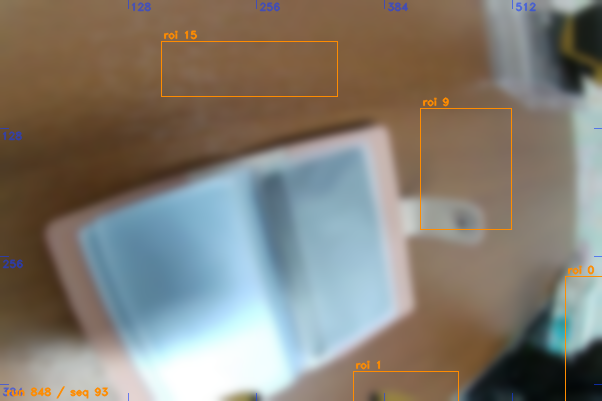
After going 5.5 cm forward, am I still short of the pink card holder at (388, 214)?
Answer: Yes.
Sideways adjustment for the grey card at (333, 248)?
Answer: 0.4 cm right.
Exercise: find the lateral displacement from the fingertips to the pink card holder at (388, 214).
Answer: 3.3 cm right.
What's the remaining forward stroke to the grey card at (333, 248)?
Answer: 7.9 cm.
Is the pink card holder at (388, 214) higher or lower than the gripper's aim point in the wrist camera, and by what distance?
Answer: 0.9 cm up.
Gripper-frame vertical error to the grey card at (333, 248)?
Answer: 0.3 cm up.
